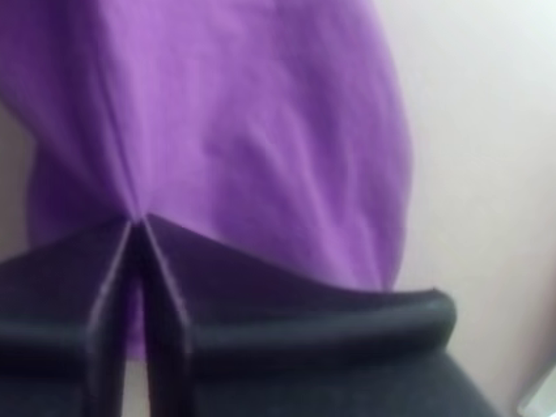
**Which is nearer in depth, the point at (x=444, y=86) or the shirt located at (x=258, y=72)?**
The shirt located at (x=258, y=72)

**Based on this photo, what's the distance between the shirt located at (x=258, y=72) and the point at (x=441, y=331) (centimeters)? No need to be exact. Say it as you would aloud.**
Thirteen centimetres

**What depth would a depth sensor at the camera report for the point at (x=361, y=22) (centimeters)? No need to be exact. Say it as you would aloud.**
Sixteen centimetres

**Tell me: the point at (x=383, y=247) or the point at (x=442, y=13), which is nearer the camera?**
The point at (x=383, y=247)

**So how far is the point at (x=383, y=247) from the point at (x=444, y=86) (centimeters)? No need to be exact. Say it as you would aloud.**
Ten centimetres

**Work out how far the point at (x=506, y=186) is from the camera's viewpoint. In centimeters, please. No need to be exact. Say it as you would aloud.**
Twenty-four centimetres

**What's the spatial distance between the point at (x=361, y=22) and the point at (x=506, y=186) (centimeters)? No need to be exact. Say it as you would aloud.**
Fifteen centimetres

